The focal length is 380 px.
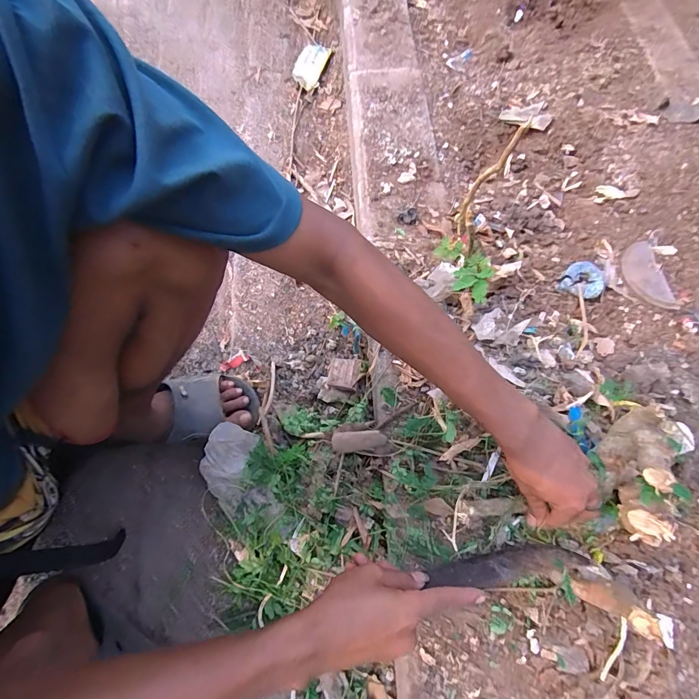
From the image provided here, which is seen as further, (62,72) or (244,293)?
(244,293)

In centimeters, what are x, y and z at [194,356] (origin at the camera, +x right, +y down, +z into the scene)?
(-27.1, 1.2, 66.0)

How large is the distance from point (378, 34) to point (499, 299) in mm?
692

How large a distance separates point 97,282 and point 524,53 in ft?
3.226

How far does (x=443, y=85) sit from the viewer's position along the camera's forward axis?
775 mm

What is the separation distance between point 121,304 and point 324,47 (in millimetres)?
1010

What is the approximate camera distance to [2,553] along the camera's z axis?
1.285 feet

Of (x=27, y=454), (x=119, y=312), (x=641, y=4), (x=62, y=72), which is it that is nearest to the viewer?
(x=62, y=72)

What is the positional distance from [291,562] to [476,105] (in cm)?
88.2

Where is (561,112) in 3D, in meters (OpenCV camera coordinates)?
(0.405, -0.452, 0.724)

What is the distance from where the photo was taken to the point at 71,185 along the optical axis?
211 millimetres

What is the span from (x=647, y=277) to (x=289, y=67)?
3.098 feet

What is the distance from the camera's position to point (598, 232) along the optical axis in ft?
2.078

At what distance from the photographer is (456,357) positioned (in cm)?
33.2

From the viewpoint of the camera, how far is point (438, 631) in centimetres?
42.6

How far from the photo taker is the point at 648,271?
1.905 feet

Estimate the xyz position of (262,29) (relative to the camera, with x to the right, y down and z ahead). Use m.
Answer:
(-0.236, -0.867, 1.025)

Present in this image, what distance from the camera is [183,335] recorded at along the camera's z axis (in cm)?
36.8

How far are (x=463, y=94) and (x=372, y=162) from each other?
0.895 ft

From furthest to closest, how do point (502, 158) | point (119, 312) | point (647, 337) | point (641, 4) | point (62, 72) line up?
point (641, 4)
point (647, 337)
point (502, 158)
point (119, 312)
point (62, 72)

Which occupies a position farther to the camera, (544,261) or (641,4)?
(641,4)

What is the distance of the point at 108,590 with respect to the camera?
518 millimetres

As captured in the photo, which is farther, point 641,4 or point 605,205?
point 641,4
